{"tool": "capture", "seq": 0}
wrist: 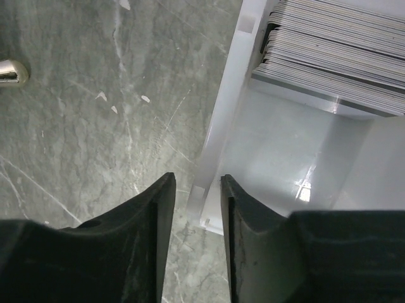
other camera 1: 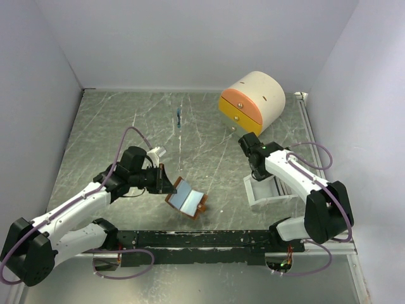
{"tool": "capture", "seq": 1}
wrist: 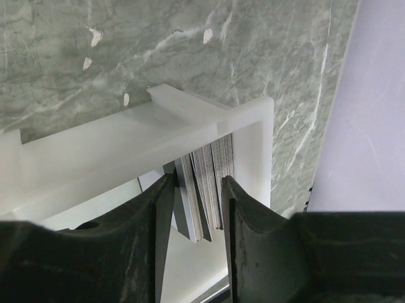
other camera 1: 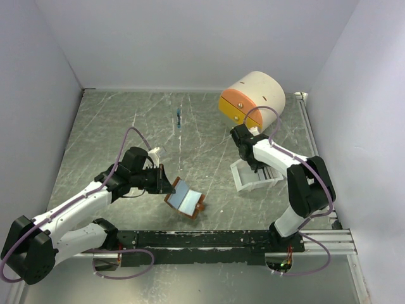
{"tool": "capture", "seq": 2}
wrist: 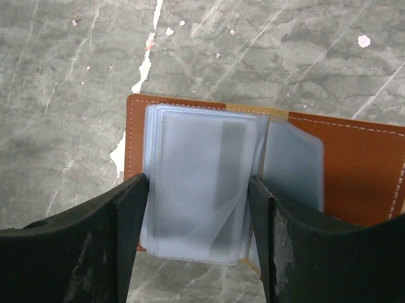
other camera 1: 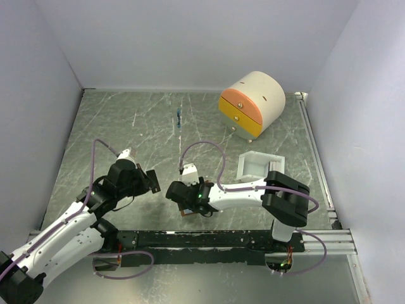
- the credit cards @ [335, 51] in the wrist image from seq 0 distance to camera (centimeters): 12.8
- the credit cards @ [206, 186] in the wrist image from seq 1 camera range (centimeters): 16.1
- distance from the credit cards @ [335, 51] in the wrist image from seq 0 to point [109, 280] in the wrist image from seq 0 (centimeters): 14.1
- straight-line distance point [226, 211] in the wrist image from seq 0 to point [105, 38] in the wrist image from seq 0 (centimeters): 17.6
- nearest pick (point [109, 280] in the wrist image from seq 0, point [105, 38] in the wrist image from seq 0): point [109, 280] in the wrist image from seq 0
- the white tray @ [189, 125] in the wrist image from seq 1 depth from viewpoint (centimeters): 11.2
